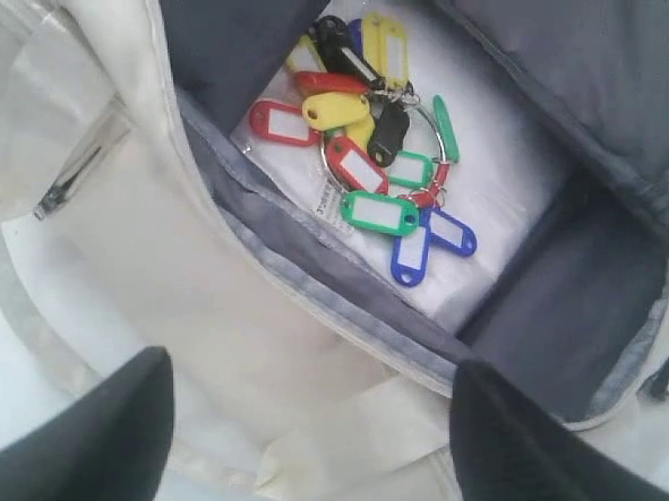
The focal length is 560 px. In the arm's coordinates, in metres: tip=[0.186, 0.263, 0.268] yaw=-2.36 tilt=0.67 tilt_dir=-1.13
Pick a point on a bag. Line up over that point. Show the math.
Bag: pixel (108, 104)
Spot straight below the gripper: (208, 398)
Offset right in the picture ≈ -0.059 m
Offset up in the picture ≈ 0.109 m
Picture right, in the arm's axes = (cos(yaw), sin(yaw)) = (cos(-2.36), sin(-2.36)) = (-0.710, -0.704)
Picture up, in the arm's axes = (-sin(yaw), cos(yaw)) = (0.704, -0.710)
Move = offset right × picture right + offset up × picture up = -0.059 × (-0.710, -0.704) + 0.109 × (0.704, -0.710) = (0.119, -0.036) m
New position = tip + move = (0.186, 0.263) + (0.119, -0.036) = (0.305, 0.227) m
Length of the move = √(0.119² + (-0.036)²) = 0.124 m
Lined up before the move (within 0.02 m)? 0.124 ≥ 0.02, so no
